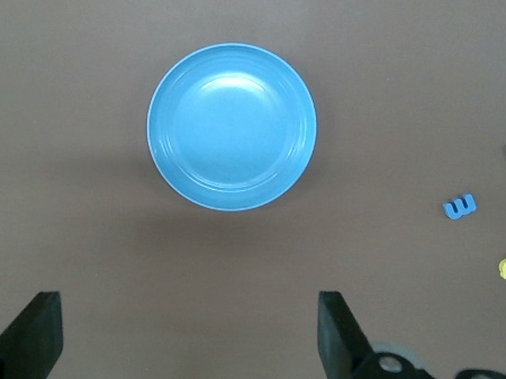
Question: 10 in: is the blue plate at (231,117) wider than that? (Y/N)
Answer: N.

